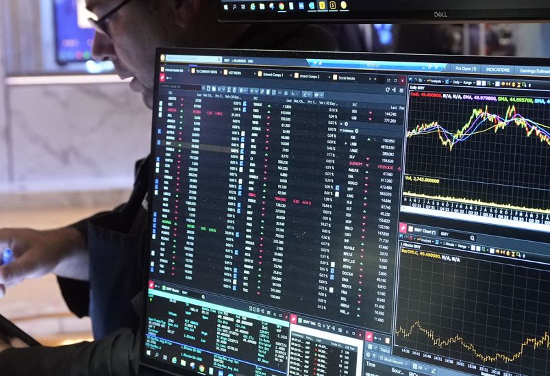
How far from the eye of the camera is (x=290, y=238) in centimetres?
85

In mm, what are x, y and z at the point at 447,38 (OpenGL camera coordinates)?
(839, 729, -3781)

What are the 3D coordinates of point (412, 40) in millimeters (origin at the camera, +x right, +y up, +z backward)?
(291, 312, -1645)

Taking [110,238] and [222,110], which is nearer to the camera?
[222,110]

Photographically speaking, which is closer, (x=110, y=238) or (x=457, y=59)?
(x=457, y=59)

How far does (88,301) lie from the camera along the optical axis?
1633 millimetres

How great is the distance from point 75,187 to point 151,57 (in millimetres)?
4625

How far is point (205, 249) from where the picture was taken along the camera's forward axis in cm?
91

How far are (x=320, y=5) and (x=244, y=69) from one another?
0.70 ft

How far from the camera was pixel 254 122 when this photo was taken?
0.86 m

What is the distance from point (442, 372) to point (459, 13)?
42 centimetres

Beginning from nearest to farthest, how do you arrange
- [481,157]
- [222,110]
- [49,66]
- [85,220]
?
[481,157]
[222,110]
[85,220]
[49,66]

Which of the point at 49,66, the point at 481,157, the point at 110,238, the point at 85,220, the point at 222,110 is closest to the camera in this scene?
the point at 481,157

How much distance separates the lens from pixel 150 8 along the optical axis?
4.25 ft

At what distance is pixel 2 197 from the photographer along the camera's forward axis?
5698mm

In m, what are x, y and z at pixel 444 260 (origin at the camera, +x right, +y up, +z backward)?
(0.16, -0.07, -0.74)

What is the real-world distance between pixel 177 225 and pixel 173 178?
0.06 m

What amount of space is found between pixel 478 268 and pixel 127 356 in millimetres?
478

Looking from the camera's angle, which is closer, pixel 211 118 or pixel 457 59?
pixel 457 59

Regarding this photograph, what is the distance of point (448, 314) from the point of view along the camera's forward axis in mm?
744

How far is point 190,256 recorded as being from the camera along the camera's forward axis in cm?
92

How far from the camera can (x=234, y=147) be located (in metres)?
0.88

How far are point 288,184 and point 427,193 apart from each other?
0.16 m
